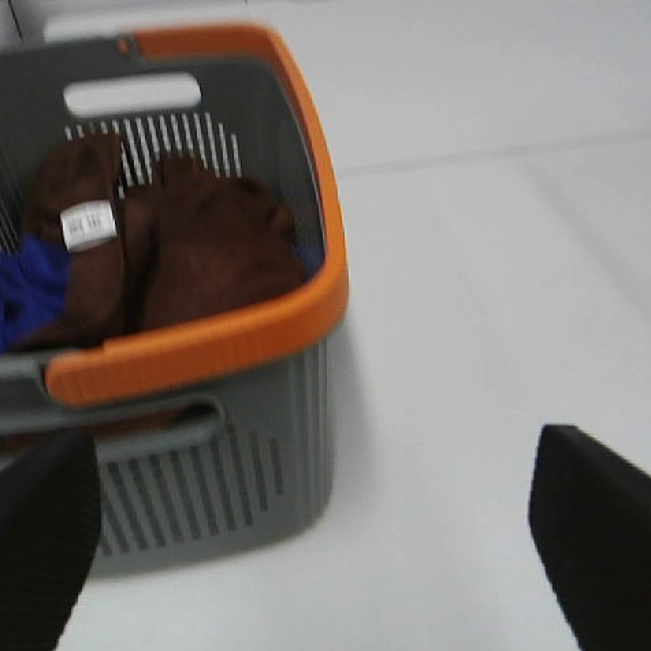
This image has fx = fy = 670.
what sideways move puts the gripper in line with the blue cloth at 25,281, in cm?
left 20.4 centimetres
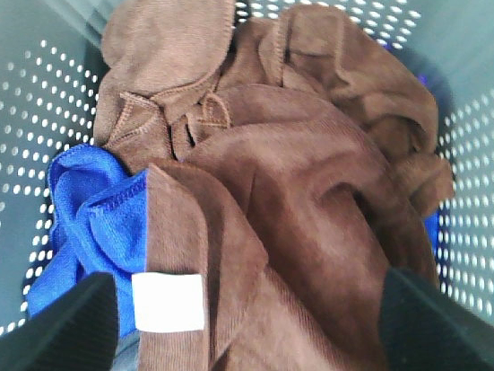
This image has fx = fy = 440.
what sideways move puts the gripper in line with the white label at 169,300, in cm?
left 3.6 centimetres
